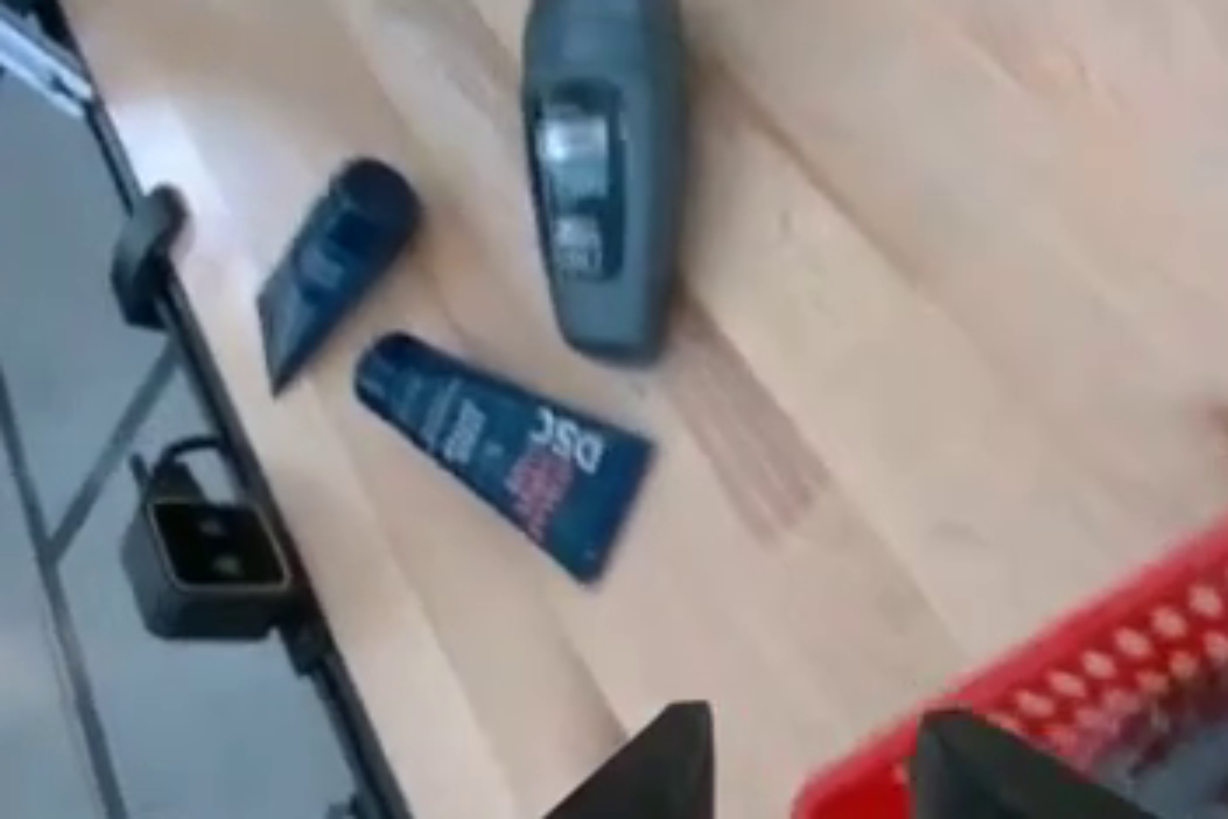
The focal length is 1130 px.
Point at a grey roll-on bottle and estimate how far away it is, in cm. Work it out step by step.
Position in the image: (603, 36)
Edges: (526, 143), (683, 143)
Apparent size = 683 − 526 = 157 px
Actual size ≈ 4.2 cm
Depth = focal length × actual size ÷ apparent size = 1130 × 4.2 ÷ 157 = 30.2 cm
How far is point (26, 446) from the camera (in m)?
2.45
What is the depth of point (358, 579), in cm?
39.7
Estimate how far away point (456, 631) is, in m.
0.36
